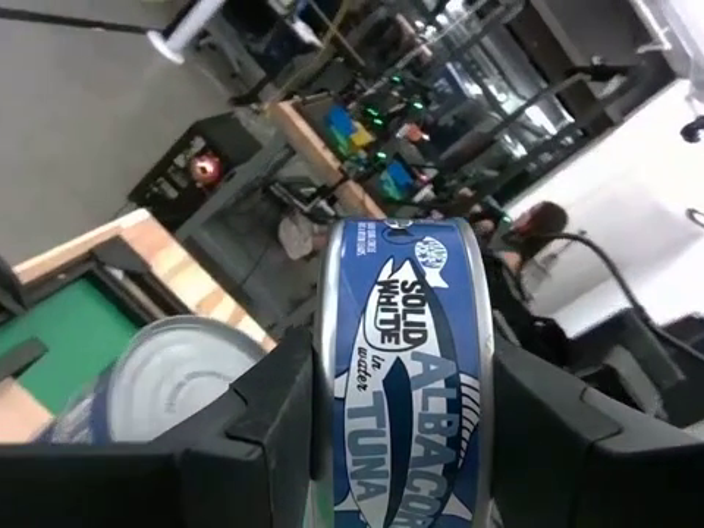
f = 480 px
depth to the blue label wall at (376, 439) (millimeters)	87
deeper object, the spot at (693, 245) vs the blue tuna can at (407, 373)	spot at (693, 245)
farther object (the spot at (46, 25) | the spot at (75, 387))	spot at (46, 25)
